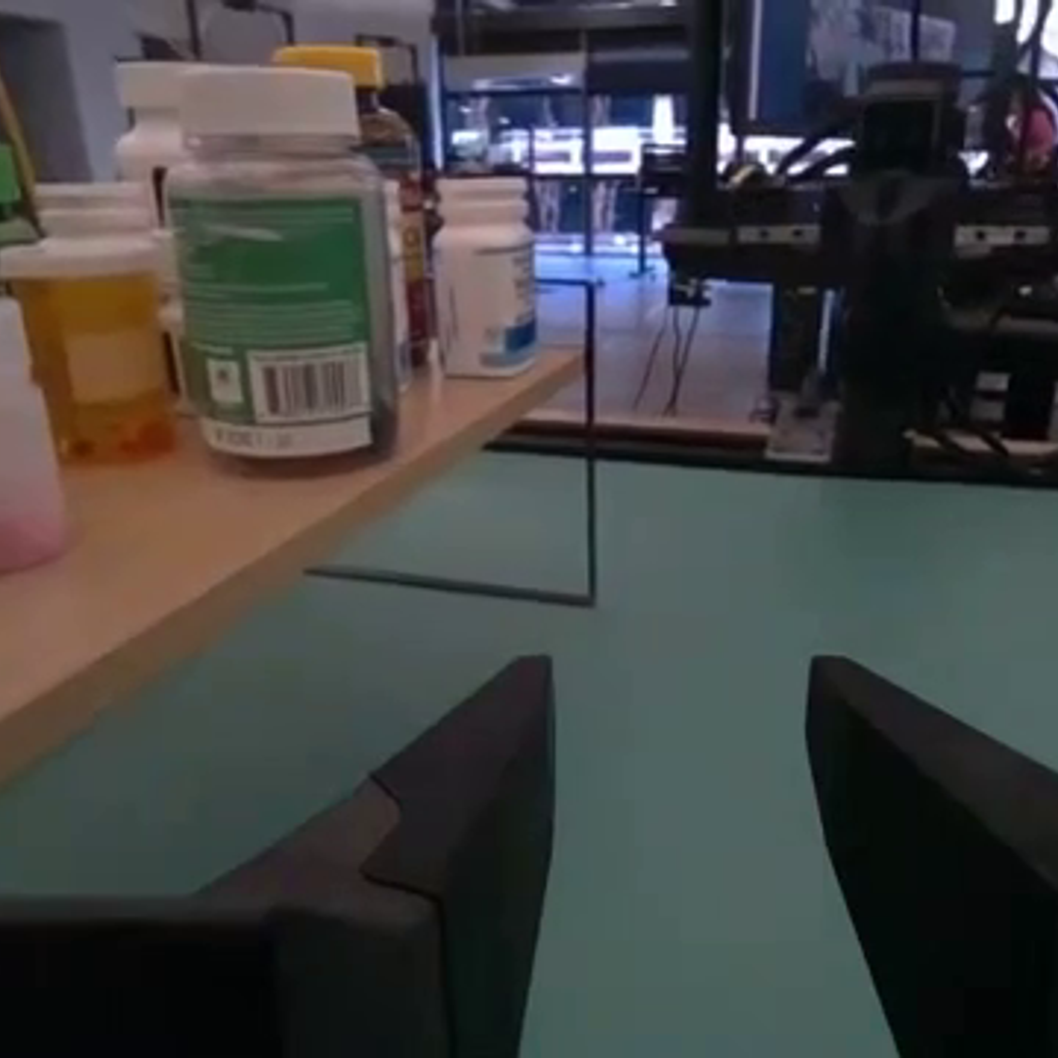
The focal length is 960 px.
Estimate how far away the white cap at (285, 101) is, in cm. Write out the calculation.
Actual span ≈ 4.8 cm
Endpoints: (183, 100), (353, 103)
Span in the image = √((353 - 183)² + (103 - 100)²) = 170 px
Depth = focal length · actual span / span in the image = 960 · 4.8 / 170 = 27.1 cm
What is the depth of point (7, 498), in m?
0.22
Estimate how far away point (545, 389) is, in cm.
44.3
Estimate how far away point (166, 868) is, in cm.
33.3
